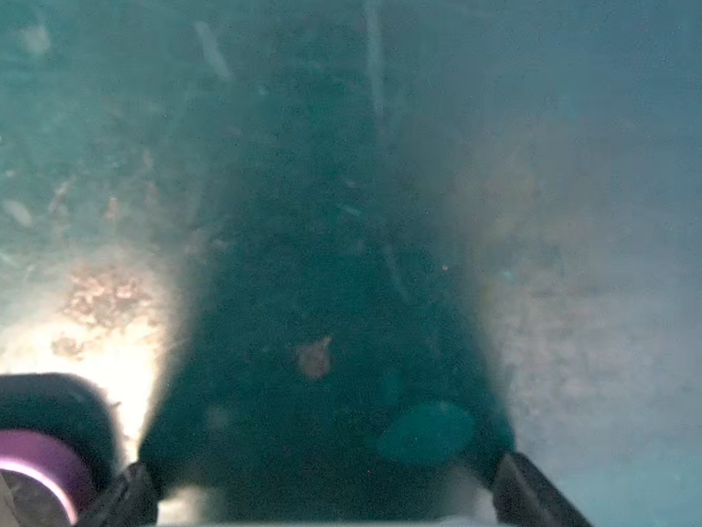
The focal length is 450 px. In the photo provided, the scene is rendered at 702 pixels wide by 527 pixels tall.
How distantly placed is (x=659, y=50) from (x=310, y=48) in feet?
0.170

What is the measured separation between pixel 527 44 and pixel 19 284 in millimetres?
93

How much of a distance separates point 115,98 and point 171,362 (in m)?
0.046

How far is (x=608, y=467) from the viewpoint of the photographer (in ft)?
0.329

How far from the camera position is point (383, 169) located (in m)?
0.072

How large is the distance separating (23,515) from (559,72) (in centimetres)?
12.2

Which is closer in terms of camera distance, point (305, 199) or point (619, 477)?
point (305, 199)

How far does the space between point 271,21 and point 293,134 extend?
16 mm

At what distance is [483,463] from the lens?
0.098 m

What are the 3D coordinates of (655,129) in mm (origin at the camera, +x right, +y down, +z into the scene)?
(47, -20, 73)

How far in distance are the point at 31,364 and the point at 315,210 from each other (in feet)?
0.206

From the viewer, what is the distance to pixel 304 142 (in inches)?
2.75

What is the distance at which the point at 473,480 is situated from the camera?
0.328 feet

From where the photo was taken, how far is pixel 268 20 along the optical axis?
0.063m

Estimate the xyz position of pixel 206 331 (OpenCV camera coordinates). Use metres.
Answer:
(-0.027, 0.011, 0.083)

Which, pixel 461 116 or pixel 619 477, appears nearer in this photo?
pixel 461 116

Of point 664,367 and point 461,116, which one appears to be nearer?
point 461,116

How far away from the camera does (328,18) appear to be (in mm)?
63

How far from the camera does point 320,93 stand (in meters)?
0.067

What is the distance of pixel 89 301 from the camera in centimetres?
7.9

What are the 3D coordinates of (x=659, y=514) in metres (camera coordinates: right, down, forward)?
(0.066, 0.050, 0.106)
